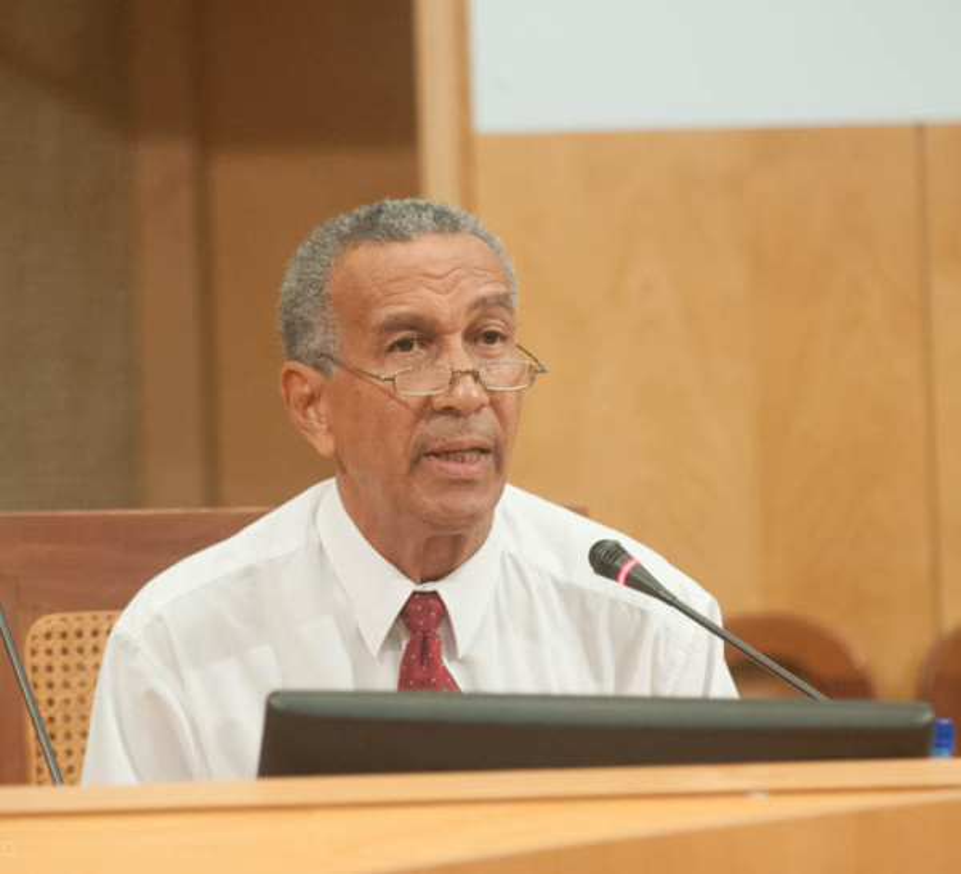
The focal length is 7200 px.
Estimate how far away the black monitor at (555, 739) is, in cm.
417.8
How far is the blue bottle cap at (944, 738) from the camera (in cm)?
426.9
